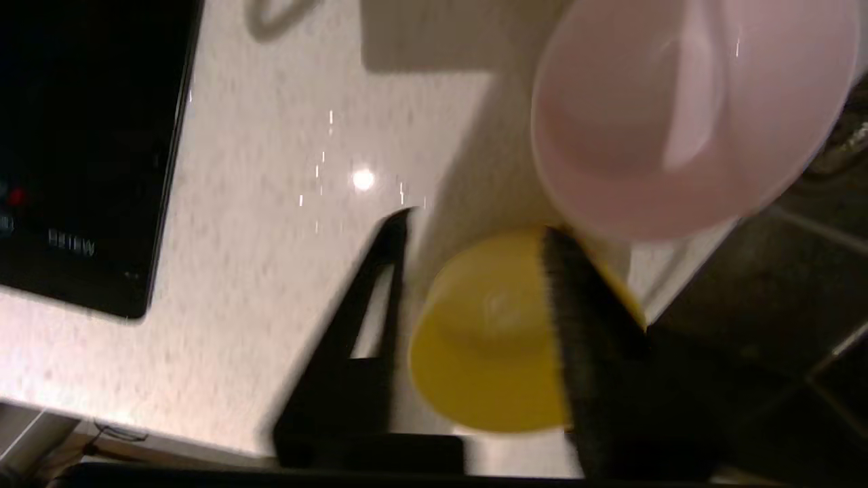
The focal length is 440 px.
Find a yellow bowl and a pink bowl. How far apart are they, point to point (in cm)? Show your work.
Yellow bowl: pixel (488, 339), depth ≈ 27.5 cm
Pink bowl: pixel (678, 115), depth ≈ 23.4 cm
Gap in the image plane ≈ 16.1 cm
Depth gap = 27.5 − 23.4 = 4.1 cm
Total distance = √(gap in the image plane² + depth gap²) = √(16.1² + 4.1²) = 16.6 cm
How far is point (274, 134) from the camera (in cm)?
22.3
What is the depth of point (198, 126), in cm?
21.9
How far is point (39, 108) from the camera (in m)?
0.208
